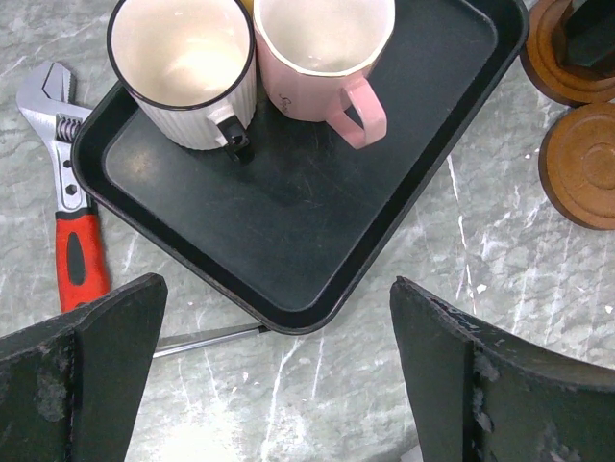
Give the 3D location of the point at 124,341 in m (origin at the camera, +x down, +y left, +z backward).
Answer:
(0.030, 0.050, -0.111)

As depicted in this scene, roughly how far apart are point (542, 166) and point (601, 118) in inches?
2.62

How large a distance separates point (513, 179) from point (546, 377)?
336mm

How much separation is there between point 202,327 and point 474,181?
0.256 meters

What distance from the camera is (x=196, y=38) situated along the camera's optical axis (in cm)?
30.2

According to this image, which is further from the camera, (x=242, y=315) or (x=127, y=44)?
(x=242, y=315)

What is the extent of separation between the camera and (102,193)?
12.30 inches

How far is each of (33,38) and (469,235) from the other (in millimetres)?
401

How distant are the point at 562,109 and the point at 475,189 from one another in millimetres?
110

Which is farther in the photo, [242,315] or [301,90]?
[242,315]

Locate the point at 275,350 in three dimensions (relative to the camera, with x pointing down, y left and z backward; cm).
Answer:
(9.5, 2.6, -32.9)

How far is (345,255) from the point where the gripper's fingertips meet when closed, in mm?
195

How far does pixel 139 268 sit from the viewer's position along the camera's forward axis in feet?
1.072

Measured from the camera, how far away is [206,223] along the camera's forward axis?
0.333 metres

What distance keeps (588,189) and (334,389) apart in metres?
0.270

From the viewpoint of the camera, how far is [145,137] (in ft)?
1.098

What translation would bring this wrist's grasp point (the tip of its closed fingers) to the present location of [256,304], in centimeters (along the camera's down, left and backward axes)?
(3.7, 2.8, -16.5)

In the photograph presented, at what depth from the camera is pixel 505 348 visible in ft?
0.275

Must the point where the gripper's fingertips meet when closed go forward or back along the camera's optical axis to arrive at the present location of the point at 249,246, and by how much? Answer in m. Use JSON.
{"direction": "forward", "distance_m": 0.185}

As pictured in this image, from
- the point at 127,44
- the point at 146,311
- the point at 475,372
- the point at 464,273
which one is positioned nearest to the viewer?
the point at 475,372

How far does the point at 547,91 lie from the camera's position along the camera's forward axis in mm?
366

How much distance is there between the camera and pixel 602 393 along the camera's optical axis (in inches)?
1.92

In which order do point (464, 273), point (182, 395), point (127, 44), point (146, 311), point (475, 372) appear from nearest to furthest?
1. point (475, 372)
2. point (146, 311)
3. point (127, 44)
4. point (182, 395)
5. point (464, 273)

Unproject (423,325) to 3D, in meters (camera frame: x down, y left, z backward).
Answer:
(0.026, -0.031, -0.113)

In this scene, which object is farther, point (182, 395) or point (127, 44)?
point (182, 395)

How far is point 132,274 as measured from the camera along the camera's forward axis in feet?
1.068

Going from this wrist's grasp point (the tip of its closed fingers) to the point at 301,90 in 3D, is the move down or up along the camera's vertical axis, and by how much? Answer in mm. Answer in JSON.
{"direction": "up", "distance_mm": 106}
